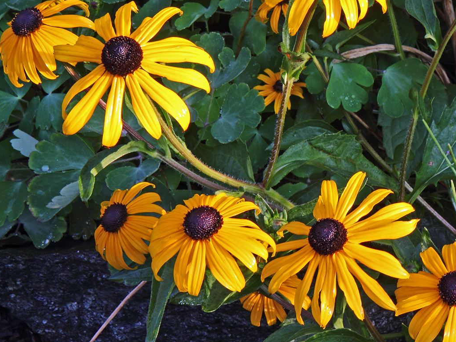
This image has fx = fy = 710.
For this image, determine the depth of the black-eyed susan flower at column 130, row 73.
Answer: 28.5 cm.
